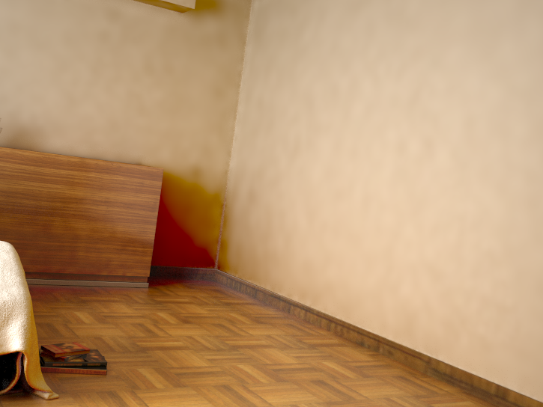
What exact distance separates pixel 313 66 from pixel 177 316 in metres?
2.01

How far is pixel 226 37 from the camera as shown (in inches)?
218

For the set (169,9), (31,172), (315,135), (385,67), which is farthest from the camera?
(169,9)

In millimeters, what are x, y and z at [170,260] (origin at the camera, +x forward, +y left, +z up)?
(5471, 837, -472)

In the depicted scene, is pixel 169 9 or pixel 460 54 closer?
pixel 460 54

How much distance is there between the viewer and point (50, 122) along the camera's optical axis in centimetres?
483

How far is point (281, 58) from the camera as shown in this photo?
5130 mm

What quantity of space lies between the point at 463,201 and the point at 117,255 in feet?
8.15

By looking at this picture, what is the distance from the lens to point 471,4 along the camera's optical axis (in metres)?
3.57

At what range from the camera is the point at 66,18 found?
4809 mm

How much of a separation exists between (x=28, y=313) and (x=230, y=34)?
3666 millimetres

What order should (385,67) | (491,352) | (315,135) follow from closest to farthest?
1. (491,352)
2. (385,67)
3. (315,135)

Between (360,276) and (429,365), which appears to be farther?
(360,276)

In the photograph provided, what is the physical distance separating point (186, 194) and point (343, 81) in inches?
68.8

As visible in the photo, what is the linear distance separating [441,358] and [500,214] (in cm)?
83

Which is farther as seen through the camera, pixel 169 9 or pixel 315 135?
pixel 169 9

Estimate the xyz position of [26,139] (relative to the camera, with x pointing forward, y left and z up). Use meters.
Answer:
(4.76, 1.79, 0.47)

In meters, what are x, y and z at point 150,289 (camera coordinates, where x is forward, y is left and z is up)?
(4.87, 0.89, -0.63)

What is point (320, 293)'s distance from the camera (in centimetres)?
446

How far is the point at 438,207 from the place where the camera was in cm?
365

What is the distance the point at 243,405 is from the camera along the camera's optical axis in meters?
2.72

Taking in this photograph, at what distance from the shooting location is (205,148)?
5.53m

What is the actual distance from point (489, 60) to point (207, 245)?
9.76 feet
